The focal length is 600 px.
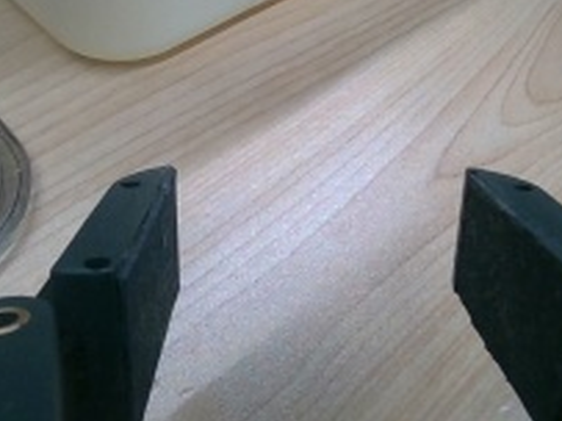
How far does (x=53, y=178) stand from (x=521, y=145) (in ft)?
0.41

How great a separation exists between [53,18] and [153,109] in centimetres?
4.0

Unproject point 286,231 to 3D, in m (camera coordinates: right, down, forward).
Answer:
(0.001, 0.005, 0.146)

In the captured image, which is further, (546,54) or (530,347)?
(546,54)

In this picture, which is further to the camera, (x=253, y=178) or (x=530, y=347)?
(x=253, y=178)

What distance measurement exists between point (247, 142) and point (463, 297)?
80 millimetres

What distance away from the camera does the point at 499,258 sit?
87 mm

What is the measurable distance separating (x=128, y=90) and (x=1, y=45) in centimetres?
4.6

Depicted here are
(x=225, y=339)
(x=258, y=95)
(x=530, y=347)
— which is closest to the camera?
(x=530, y=347)

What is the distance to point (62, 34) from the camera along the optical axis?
6.73 inches

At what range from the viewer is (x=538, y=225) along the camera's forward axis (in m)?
0.08

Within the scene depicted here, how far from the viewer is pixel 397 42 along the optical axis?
193 millimetres

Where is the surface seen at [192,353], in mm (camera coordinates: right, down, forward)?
(-19, 29, 126)

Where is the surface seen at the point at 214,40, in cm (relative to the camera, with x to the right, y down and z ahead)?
(-2.1, -5.4, 18.8)

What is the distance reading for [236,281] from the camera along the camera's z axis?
137 mm

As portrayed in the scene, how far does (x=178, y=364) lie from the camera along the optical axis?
12.4cm

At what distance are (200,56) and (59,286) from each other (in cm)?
12.7

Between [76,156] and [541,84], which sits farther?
[541,84]

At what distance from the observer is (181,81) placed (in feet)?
0.57

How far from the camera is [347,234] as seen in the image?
0.480 feet

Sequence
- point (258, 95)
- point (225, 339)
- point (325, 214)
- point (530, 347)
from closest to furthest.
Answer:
point (530, 347)
point (225, 339)
point (325, 214)
point (258, 95)

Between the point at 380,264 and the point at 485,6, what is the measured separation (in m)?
0.12

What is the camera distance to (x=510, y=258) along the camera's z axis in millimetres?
84
